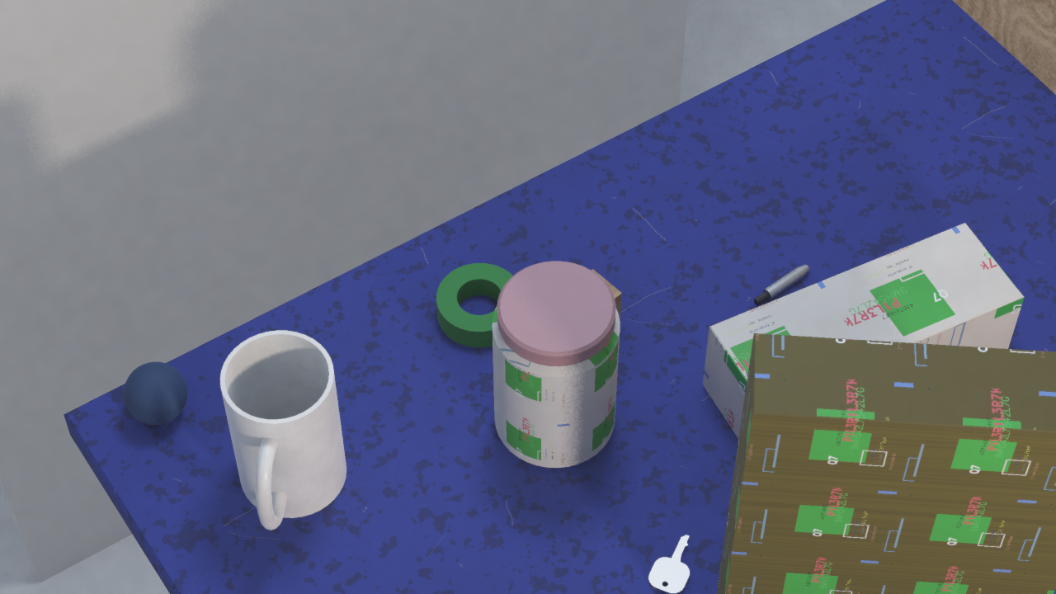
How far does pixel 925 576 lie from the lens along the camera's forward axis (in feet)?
3.946

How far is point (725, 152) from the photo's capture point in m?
1.578

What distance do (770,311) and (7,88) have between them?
2.146 ft

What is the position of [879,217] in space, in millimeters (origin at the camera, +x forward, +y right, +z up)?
(1540, 259, 59)

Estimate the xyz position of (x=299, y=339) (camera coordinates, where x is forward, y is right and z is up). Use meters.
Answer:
(1.337, -0.147, -0.027)

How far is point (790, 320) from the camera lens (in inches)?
55.00

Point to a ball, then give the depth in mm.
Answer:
[155, 393], 1399 mm

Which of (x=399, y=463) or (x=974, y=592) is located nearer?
(x=974, y=592)

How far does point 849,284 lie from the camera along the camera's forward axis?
1415 mm

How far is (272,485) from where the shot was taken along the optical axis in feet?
4.445

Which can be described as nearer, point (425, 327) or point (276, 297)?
point (425, 327)

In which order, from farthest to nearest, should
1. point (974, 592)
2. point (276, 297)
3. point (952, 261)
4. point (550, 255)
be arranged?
point (276, 297) → point (550, 255) → point (952, 261) → point (974, 592)

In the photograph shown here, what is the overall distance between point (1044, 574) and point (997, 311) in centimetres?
26.3

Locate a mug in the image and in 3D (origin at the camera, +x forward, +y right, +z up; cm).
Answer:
[291, 447], at (131.9, -14.9, -9.5)

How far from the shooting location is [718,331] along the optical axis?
4.566 ft

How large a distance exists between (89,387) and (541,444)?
740 millimetres

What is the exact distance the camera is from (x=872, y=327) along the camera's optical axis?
139.3 cm

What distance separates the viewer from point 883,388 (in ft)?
3.588

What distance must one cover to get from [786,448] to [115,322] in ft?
3.224
